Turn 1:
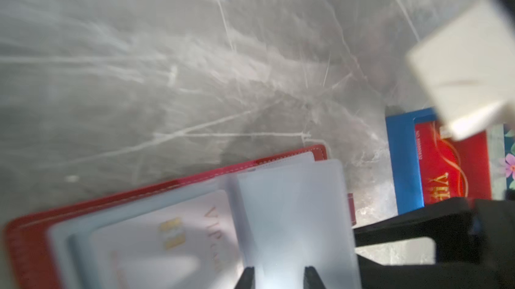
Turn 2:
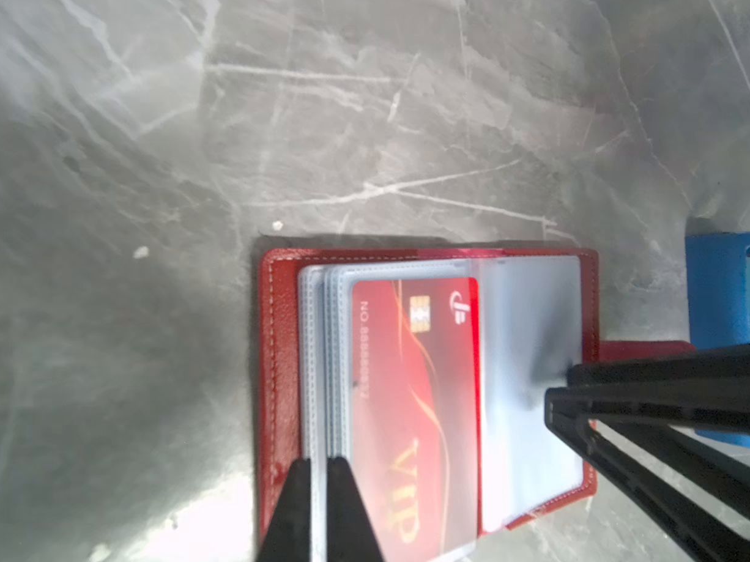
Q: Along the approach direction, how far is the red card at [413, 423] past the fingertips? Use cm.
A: 3.4
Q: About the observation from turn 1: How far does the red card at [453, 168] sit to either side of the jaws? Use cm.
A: right by 16.4
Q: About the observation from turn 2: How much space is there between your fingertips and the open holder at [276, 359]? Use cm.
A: 3.6
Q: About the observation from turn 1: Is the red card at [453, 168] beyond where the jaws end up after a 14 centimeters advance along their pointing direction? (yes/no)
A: No.
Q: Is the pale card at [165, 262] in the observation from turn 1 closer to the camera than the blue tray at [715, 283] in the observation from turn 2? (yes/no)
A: Yes.
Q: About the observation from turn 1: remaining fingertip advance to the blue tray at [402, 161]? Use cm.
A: 12.0
